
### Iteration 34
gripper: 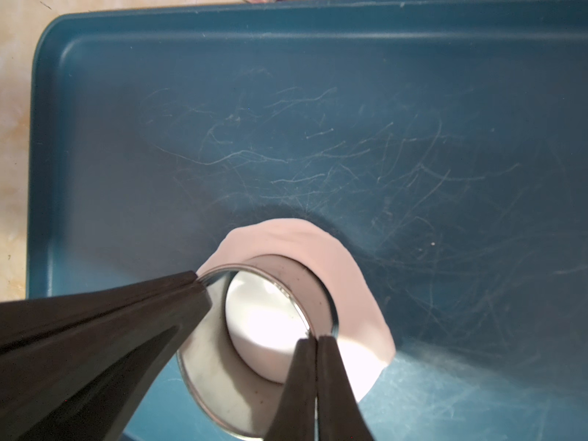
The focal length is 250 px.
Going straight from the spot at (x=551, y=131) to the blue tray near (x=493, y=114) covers 0.020 m.
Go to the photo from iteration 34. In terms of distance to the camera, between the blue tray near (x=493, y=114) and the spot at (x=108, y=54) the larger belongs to the spot at (x=108, y=54).

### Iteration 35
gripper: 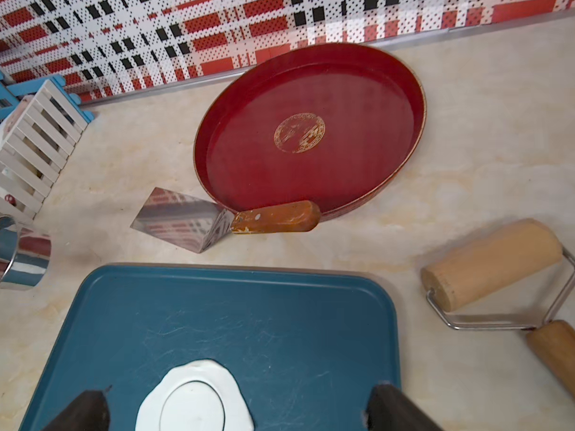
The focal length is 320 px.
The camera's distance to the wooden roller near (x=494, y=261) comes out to 0.284 m.
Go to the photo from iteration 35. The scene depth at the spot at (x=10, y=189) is 0.449 m.
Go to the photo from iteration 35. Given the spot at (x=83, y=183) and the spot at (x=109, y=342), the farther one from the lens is the spot at (x=83, y=183).
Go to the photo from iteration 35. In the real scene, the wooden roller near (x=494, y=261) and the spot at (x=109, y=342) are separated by 0.385 m, point to point.
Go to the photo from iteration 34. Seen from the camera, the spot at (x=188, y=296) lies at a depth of 0.110 m.
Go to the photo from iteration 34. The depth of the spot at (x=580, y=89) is 0.080 m.
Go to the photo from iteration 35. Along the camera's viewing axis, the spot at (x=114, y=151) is 0.538 m out.
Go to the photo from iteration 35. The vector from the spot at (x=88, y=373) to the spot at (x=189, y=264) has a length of 0.161 m.
